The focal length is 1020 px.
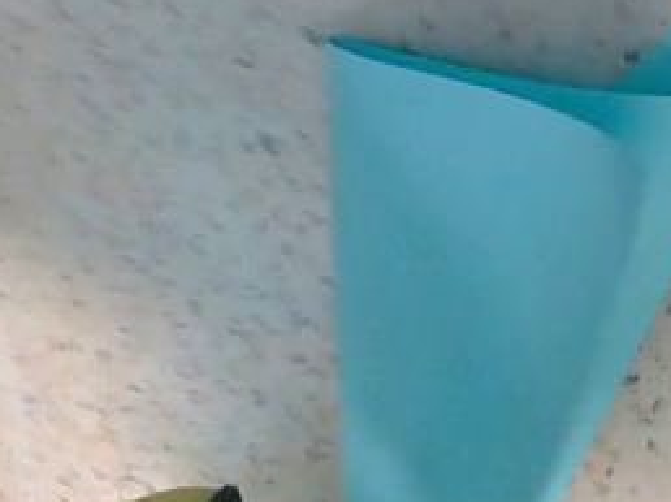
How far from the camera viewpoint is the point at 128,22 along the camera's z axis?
218mm

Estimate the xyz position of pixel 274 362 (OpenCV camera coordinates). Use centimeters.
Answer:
(-1.2, 2.3, 22.2)

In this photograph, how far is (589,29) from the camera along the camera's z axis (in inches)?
5.60

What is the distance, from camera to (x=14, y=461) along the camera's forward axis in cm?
33.1

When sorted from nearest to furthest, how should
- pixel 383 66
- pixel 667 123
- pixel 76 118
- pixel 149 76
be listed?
pixel 667 123
pixel 383 66
pixel 149 76
pixel 76 118

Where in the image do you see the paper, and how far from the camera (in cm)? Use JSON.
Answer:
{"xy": [490, 334], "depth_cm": 17.0}

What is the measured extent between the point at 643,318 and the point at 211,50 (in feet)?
0.329

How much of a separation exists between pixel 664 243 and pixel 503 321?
0.033 meters

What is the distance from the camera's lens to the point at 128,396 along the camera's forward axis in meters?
0.270

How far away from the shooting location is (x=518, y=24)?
15.0cm

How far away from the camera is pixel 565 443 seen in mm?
169

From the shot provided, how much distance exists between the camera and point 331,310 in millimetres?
204

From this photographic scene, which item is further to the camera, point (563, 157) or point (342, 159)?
point (342, 159)

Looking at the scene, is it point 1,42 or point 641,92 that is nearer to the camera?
point 641,92

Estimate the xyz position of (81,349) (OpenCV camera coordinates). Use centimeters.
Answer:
(-6.4, 2.5, 27.8)

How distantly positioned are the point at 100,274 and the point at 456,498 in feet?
0.368

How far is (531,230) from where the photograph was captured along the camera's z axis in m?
0.156

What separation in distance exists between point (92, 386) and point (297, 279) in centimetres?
9.6
